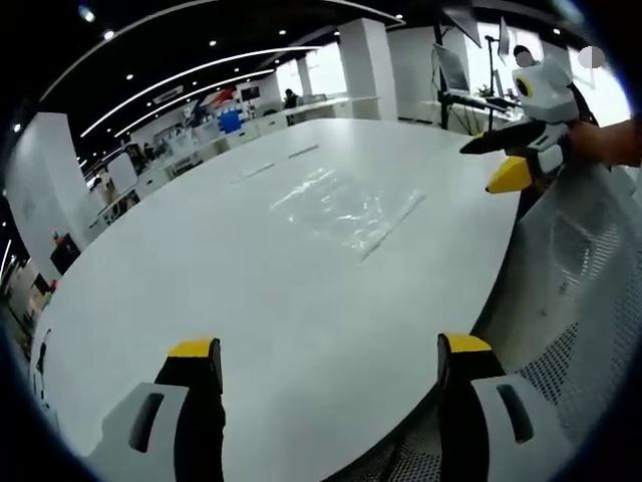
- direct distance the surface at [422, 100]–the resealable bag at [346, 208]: 4480 mm.
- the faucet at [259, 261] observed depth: Not found.
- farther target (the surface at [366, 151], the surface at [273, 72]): The surface at [273, 72].
